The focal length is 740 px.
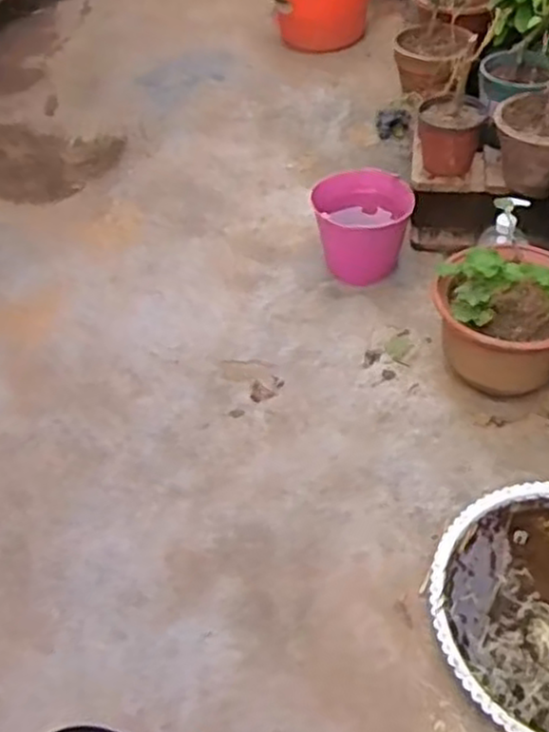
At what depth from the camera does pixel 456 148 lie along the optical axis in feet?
4.178

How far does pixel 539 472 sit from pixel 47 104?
160.3 centimetres

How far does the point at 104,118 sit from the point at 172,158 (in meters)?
0.308

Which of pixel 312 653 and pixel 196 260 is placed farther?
pixel 196 260

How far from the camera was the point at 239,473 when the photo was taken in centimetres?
111.9

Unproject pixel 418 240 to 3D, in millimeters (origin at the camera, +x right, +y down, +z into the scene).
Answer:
(282, -249, 1429)

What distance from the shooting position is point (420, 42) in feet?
4.644

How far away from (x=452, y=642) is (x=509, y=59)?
0.972 m

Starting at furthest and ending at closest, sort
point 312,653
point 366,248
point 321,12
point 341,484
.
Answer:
point 321,12 > point 366,248 > point 341,484 > point 312,653

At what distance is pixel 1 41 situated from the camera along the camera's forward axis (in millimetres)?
2428

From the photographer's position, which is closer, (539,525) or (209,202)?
(539,525)

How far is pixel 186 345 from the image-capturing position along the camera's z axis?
1281mm

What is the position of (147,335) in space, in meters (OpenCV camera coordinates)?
(-0.227, -0.058, 1.317)

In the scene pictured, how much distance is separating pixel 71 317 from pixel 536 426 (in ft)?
2.763

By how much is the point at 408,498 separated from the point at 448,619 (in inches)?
7.38

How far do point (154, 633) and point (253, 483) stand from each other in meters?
0.241

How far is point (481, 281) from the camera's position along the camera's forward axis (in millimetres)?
1041

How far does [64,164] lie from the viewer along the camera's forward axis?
1718mm

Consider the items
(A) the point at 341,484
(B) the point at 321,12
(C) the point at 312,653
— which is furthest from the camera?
(B) the point at 321,12

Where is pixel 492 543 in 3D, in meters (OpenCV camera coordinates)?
(0.275, 0.220, 0.968)

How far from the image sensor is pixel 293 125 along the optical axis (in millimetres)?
1811

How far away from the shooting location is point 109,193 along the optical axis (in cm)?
165.0
